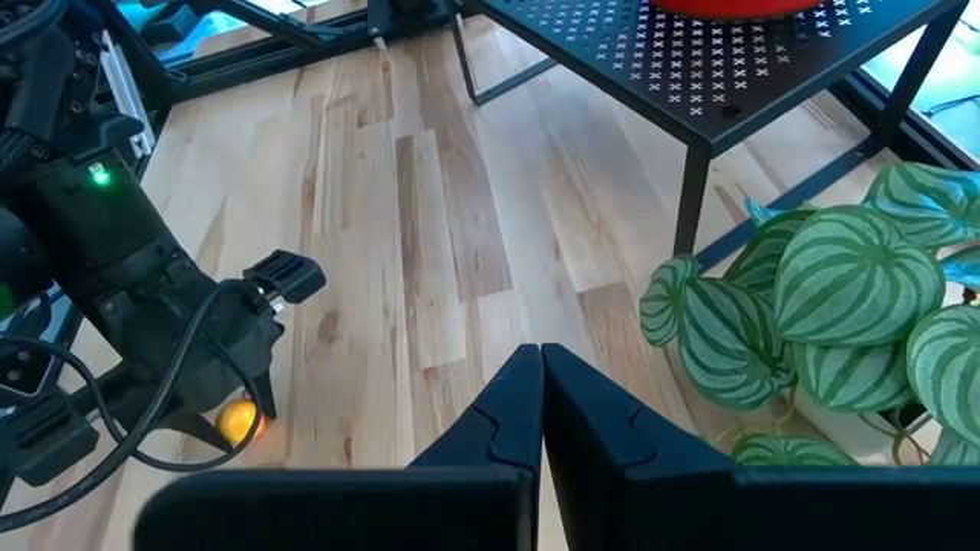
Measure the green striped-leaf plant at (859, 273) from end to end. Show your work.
True span ≈ 5.6 cm
Endpoints: (859, 207), (859, 345)
Span in pixels = 345 − 207 = 138 px
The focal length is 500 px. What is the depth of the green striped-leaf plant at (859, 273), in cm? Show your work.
Depth = focal length × true span ÷ span in pixels = 500 × 5.6 ÷ 138 = 20.3 cm
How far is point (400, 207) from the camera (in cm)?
47.1
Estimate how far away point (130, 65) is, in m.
0.637
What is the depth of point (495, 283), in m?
0.396
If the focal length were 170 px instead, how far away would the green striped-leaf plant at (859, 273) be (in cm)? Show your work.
Depth = focal length × true span ÷ span in pixels = 170 × 5.6 ÷ 138 = 6.9 cm
